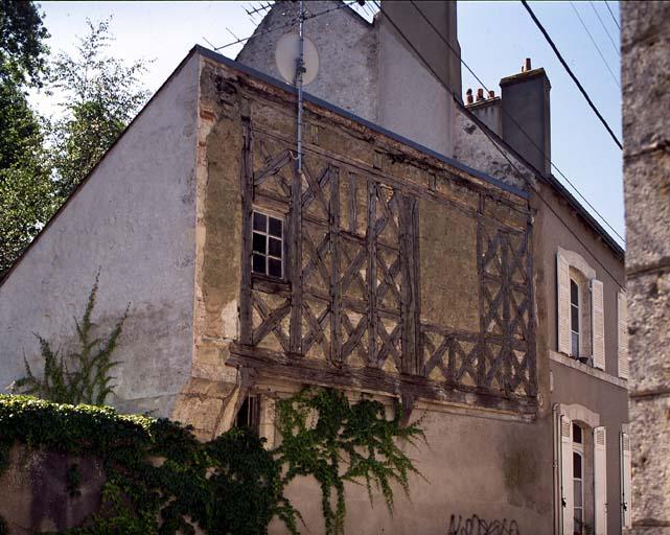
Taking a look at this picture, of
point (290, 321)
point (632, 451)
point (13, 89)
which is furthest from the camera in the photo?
point (13, 89)

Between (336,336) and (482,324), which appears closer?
(336,336)

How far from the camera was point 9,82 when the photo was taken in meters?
21.4

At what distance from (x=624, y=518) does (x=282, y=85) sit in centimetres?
1004

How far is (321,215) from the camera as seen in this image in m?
12.4

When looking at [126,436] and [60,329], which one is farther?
[60,329]

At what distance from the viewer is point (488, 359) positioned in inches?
579

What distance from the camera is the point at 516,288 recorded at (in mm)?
15617

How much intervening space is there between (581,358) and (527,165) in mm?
3400

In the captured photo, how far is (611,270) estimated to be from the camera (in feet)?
61.9

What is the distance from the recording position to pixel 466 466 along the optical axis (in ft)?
46.4

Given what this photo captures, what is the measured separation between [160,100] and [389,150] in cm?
324

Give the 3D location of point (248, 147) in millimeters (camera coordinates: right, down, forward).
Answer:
(-977, -1348, 11586)

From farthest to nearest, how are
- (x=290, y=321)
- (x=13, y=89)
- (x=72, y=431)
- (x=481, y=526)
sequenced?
(x=13, y=89) > (x=481, y=526) > (x=290, y=321) > (x=72, y=431)

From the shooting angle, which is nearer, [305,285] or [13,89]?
[305,285]

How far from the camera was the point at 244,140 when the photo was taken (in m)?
11.6

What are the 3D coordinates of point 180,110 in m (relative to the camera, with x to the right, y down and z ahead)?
(-1.72, -1.75, 11.42)

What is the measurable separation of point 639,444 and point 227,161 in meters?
7.90

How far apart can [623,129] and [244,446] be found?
7.76 metres

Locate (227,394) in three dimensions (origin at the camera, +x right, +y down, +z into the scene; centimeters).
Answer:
(-114, 135, 1090)

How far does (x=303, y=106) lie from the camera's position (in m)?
12.3

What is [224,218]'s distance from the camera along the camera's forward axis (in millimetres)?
11164

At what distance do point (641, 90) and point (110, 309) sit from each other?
8.64 m
